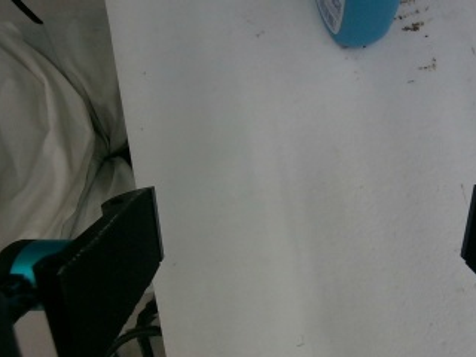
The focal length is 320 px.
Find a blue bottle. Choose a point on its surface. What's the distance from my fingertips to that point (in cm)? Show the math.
Where the fingertips would meet: at (301, 196), depth ≈ 11.2 cm
Blue bottle: at (359, 18), depth ≈ 21.0 cm
Forward = object depth - fingertip depth = 21.0 - 11.2 = 9.8 cm
Right of the fingertips ≈ 4.5 cm
Down from the fingertips ≈ -11.1 cm
Straight-line distance = √(forward² + right² + down²) = √(9.8² + 4.5² + (-11.1)²) = 15.5 cm
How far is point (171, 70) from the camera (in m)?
0.26
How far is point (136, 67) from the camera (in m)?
0.27
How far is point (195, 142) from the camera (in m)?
0.26
